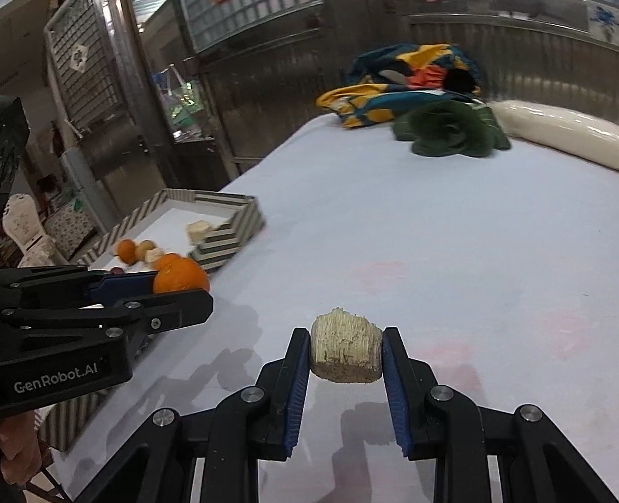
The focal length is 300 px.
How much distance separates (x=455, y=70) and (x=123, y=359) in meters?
0.64

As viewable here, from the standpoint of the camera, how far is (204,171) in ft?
5.74

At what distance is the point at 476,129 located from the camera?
1.086ft

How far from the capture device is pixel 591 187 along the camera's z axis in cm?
23.6

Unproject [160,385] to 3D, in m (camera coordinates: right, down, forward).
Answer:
(-0.120, 0.102, 0.195)

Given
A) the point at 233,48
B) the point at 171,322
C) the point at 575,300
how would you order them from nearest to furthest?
1. the point at 171,322
2. the point at 575,300
3. the point at 233,48

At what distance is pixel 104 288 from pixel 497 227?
0.31 m

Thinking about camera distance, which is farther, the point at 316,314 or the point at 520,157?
the point at 520,157

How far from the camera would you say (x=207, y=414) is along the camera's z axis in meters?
0.07

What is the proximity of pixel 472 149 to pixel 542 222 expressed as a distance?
167mm

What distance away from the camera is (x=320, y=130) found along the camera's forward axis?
55.8 cm

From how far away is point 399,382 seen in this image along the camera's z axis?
0.08 metres

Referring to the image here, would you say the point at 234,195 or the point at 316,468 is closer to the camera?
the point at 316,468

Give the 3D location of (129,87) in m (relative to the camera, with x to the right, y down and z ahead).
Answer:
(-1.157, -1.028, 1.413)

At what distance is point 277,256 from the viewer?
0.28 meters

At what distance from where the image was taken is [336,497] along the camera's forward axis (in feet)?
0.38

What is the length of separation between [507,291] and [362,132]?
40.2 centimetres

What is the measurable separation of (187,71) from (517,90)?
3.885 ft

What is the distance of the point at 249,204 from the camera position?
30.3 cm

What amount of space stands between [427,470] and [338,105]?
0.57 meters

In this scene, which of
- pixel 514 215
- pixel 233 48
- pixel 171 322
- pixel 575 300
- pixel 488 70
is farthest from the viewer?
pixel 233 48

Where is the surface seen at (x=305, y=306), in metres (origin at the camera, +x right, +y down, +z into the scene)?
(-0.003, 0.042, 0.224)

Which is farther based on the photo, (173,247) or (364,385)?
(173,247)
